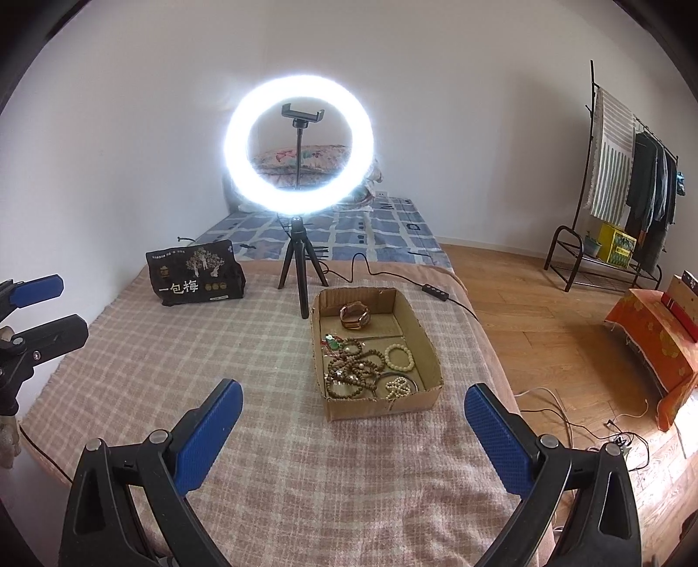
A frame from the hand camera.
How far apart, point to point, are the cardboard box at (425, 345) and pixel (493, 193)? approximately 169.4 centimeters
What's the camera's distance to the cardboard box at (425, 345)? approximately 41.4 centimeters
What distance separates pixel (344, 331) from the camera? approximately 50.4 centimeters
